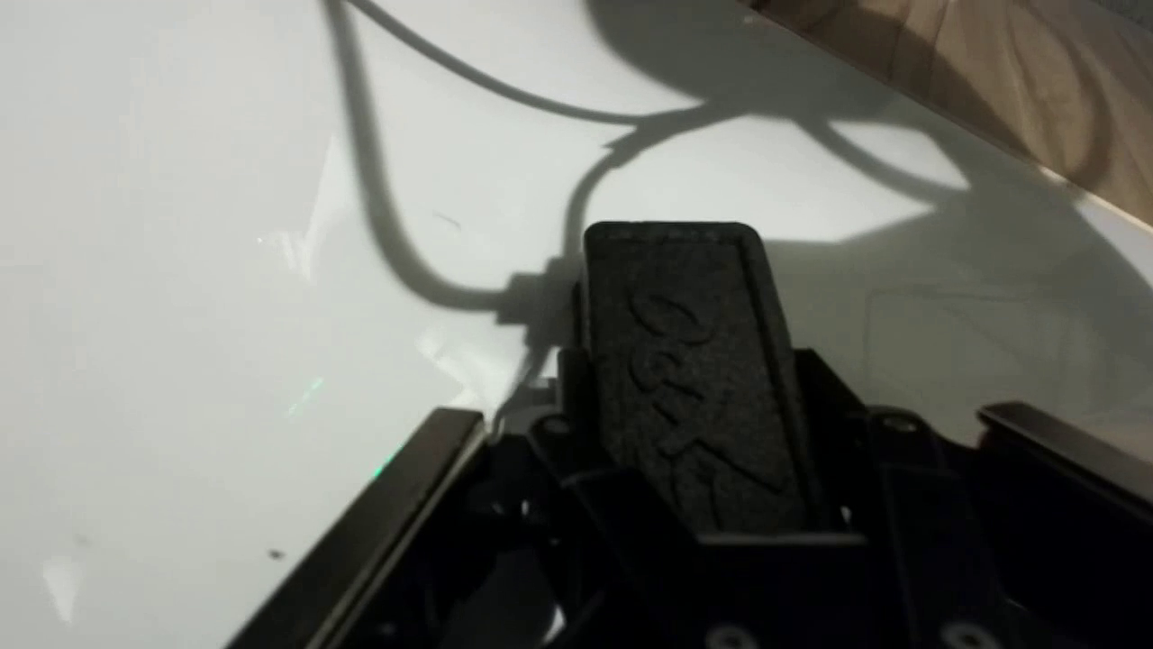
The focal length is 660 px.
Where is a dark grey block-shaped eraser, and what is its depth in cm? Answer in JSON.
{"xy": [680, 297], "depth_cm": 16.0}
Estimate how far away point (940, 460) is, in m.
0.113
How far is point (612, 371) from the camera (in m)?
0.145
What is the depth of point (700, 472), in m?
0.132
